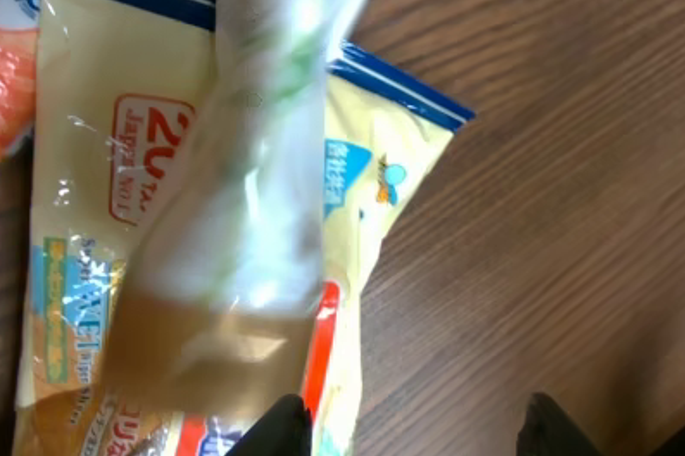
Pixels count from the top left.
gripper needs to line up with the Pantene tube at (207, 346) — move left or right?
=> left
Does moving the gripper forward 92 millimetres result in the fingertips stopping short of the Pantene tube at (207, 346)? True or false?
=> false
